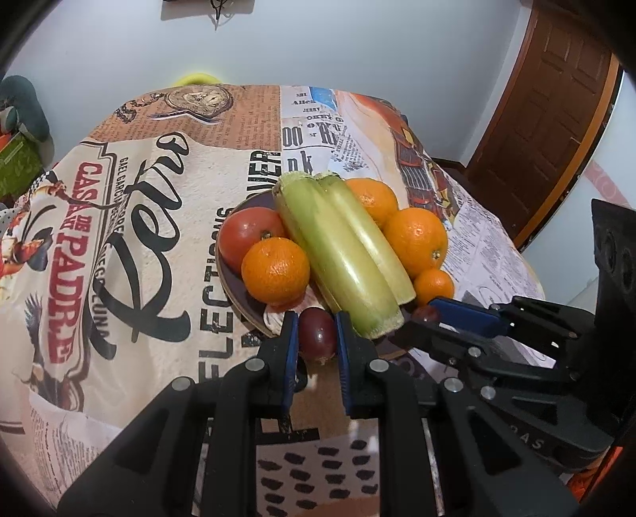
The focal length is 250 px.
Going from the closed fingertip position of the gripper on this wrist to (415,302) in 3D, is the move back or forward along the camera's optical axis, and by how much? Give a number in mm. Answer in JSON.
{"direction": "forward", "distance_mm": 37}

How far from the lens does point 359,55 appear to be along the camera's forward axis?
945 mm

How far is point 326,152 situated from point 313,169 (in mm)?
46

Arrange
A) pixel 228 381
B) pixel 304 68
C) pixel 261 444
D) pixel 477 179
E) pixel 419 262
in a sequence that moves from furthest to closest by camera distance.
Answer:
pixel 477 179 → pixel 304 68 → pixel 419 262 → pixel 261 444 → pixel 228 381

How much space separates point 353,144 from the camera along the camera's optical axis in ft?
1.135

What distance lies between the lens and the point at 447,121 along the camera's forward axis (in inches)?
58.01

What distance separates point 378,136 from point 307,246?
316 millimetres

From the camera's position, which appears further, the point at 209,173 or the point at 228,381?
the point at 209,173

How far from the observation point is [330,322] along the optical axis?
117 mm

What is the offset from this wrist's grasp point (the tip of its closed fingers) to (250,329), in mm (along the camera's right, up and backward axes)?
(-46, -14, -24)

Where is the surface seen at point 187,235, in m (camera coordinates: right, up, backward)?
(-0.117, 0.019, -0.195)

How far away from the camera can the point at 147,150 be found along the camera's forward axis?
23.5cm

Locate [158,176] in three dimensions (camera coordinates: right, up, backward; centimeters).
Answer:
(-17.1, 8.4, -20.9)

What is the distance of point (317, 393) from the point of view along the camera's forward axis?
0.446 ft

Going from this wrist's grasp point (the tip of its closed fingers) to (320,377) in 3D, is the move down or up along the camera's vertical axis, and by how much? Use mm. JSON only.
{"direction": "down", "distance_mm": 43}

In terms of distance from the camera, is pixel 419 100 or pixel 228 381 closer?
pixel 228 381

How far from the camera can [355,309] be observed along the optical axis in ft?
0.405

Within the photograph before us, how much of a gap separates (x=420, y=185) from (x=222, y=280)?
303mm

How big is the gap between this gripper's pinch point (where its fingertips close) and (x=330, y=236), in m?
0.046

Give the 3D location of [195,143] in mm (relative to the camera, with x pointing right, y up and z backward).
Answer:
(-167, 153, -276)

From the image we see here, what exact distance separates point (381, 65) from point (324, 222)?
1403mm

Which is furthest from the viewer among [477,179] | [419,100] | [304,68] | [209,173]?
[477,179]

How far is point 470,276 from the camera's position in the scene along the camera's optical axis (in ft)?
0.758

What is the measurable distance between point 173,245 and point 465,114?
212.1cm

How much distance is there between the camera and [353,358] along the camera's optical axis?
83 millimetres

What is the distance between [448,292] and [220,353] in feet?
0.536

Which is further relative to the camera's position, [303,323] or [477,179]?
[477,179]
